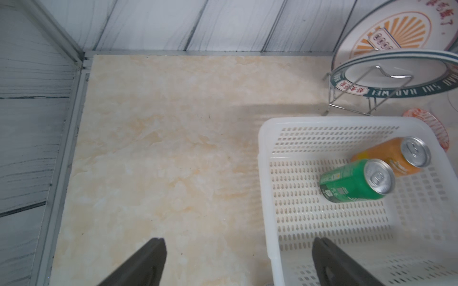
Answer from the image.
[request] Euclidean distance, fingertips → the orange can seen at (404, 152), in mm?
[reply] About 337 millimeters.
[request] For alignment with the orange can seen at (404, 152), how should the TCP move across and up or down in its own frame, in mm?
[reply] To line the gripper up with the orange can seen at (404, 152) in its own frame, it should move 286 millimeters to the right and 36 millimeters down.
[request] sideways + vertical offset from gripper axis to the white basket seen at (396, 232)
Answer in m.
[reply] Shift 0.346 meters to the right and 0.212 meters down.
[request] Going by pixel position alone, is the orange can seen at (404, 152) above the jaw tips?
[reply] Yes.
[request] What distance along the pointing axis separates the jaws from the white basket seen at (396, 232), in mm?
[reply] It's 166 millimeters.
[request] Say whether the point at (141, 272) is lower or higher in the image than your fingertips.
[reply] In the image, the point at (141, 272) appears lower than the fingertips.
